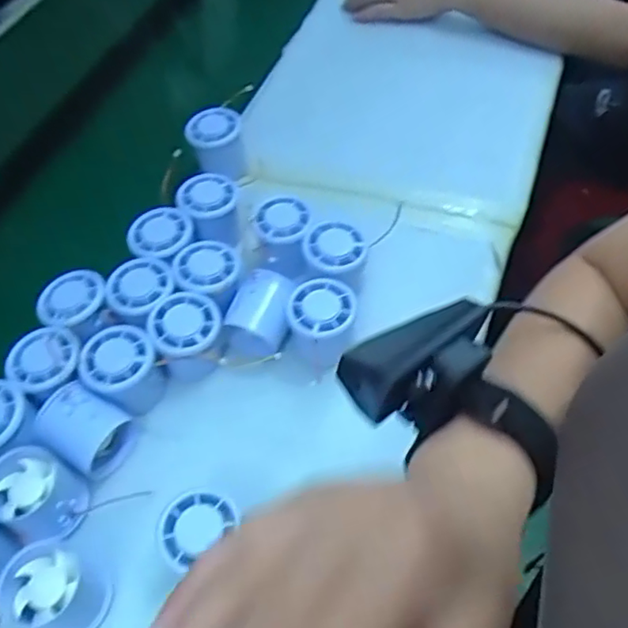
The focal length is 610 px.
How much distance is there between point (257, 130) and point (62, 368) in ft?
1.15

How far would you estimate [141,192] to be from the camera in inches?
55.70

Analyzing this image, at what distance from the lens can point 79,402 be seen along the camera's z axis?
45.2 cm

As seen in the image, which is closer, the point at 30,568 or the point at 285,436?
the point at 30,568

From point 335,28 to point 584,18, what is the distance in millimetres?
317

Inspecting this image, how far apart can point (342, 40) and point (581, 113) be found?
40.1 centimetres

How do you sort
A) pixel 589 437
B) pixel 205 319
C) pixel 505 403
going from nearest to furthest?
pixel 589 437 < pixel 505 403 < pixel 205 319

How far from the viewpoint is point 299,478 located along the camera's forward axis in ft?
1.72

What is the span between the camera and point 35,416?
1.477 ft

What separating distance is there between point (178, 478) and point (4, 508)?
0.14 m

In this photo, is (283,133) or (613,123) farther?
(613,123)

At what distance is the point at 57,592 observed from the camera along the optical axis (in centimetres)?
38.6

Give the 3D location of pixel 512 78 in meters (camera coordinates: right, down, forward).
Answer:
(0.246, -0.291, 0.751)

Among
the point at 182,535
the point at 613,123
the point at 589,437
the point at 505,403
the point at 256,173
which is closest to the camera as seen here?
the point at 589,437

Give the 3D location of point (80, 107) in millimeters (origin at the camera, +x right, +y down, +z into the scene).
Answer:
(-436, -386, 1132)

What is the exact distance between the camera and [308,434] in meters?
0.53

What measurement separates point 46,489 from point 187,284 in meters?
0.18

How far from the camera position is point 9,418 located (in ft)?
1.46

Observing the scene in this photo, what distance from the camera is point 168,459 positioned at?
0.51 m

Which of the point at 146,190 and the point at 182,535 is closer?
the point at 182,535

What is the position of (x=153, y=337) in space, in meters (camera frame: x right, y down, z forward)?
(-0.126, 0.018, 0.476)

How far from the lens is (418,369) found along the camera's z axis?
24.2 centimetres

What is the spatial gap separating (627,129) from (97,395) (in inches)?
35.52
